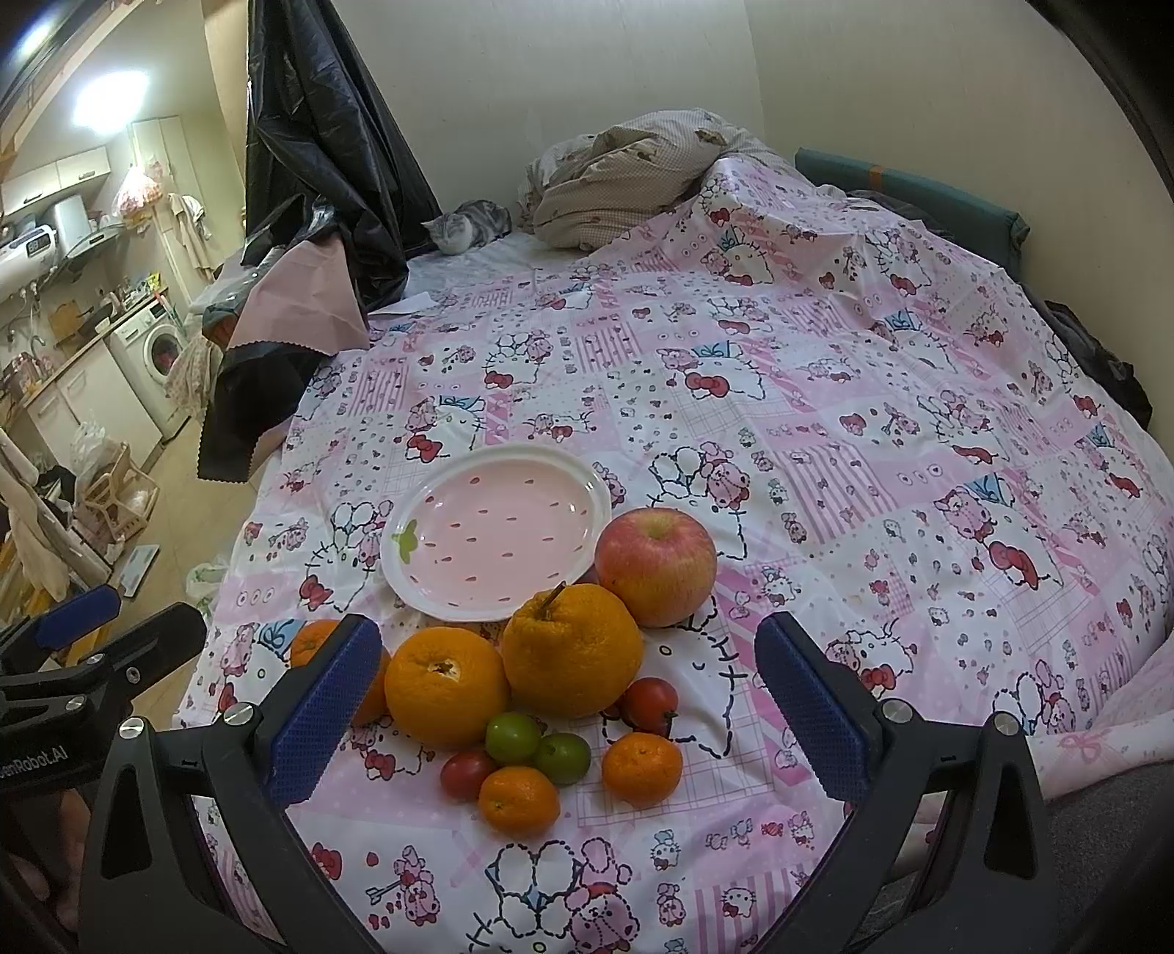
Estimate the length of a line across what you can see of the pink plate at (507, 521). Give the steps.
Real span ≈ 19.8 cm
Opposite edges: (392, 587), (597, 475)
Span in pixels = √((597 − 392)² + (587 − 475)²) = 234 px
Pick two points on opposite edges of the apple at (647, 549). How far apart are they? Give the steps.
Real span ≈ 8.1 cm
Opposite edges: (617, 517), (699, 606)
Span in pixels = √((699 − 617)² + (606 − 517)²) = 121 px
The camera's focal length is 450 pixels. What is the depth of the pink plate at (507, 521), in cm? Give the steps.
Depth = focal length × real span / span in pixels = 450 × 19.8 / 234 = 38.1 cm
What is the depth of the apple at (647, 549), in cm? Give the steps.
Depth = focal length × real span / span in pixels = 450 × 8.1 / 121 = 30.1 cm
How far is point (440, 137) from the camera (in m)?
1.208
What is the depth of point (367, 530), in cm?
40.8
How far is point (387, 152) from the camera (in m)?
1.032
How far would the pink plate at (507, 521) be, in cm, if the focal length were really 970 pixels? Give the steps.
Depth = focal length × real span / span in pixels = 970 × 19.8 / 234 = 82.1 cm
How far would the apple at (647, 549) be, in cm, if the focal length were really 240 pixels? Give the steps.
Depth = focal length × real span / span in pixels = 240 × 8.1 / 121 = 16.1 cm
